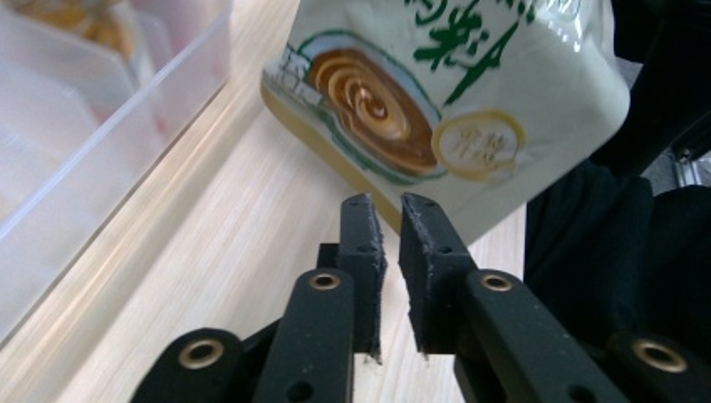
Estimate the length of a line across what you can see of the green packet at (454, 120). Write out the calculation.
Physical size: about 13.5 cm
Edge pixels: (282, 120), (621, 120)
Apparent size = 621 - 282 = 339 px
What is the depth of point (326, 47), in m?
0.148
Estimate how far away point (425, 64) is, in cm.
13.0
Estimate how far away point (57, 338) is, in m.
0.145
